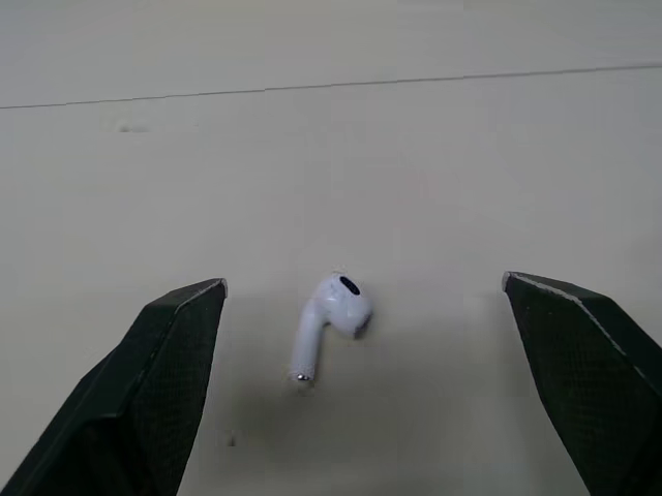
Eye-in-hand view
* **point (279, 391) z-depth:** 0.10 meters.
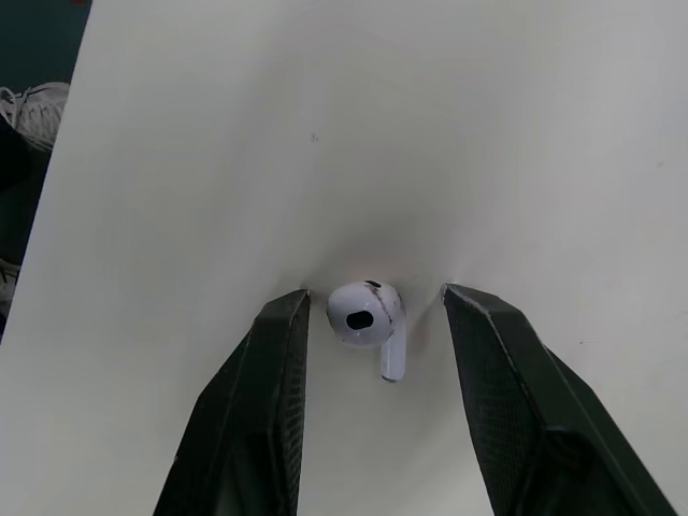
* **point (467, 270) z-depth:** 0.10 meters.
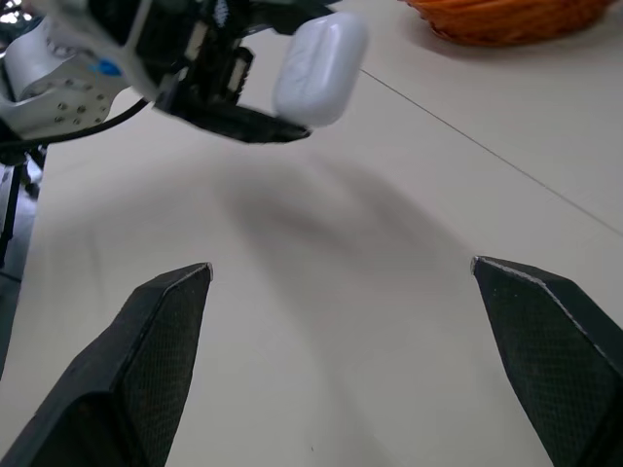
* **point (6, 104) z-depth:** 0.27 meters.
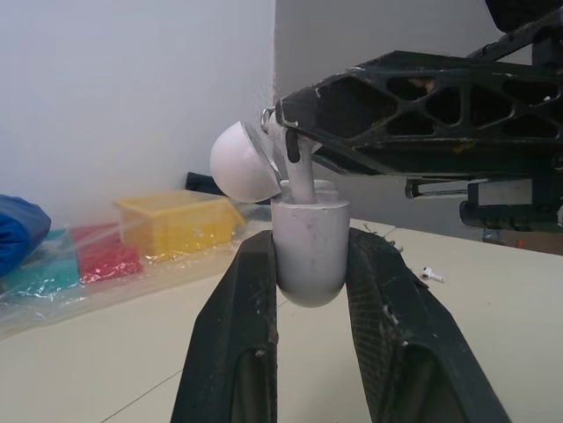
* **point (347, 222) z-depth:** 0.08 meters.
